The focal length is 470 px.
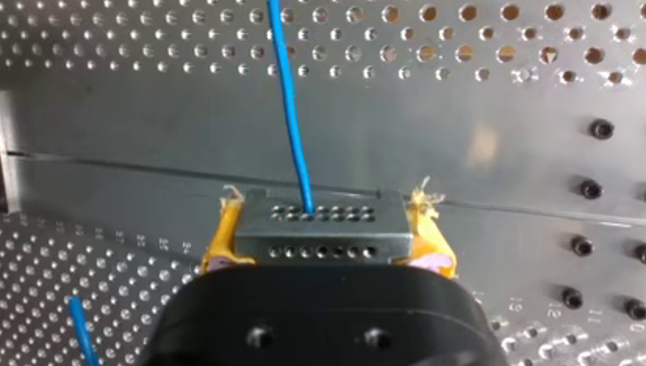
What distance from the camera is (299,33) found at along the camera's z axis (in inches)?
10.76

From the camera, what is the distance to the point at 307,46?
27.3 cm

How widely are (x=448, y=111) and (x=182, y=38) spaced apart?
6.78 inches

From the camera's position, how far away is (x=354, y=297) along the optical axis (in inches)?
3.12

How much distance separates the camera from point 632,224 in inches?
9.28

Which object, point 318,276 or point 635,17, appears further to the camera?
point 635,17

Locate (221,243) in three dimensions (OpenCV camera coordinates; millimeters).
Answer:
(-26, 15, 119)

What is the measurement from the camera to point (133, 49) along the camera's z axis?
31.4 centimetres

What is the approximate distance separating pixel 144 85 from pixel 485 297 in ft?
0.839

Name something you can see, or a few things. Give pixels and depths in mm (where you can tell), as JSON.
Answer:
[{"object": "table", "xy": [474, 107], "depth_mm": 249}, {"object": "connector", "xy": [324, 238], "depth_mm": 112}, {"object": "cable", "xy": [291, 114]}]

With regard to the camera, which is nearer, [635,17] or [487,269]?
[635,17]

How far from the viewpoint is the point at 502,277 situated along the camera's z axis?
10.35 inches

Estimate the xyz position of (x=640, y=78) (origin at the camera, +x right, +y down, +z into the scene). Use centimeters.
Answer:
(14.9, -4.9, 22.1)

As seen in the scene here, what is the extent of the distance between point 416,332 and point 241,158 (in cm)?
24.5

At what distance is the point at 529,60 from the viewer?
0.773 feet

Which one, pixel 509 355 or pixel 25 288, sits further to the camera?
pixel 25 288

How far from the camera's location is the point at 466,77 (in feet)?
0.810

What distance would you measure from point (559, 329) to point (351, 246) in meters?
0.201
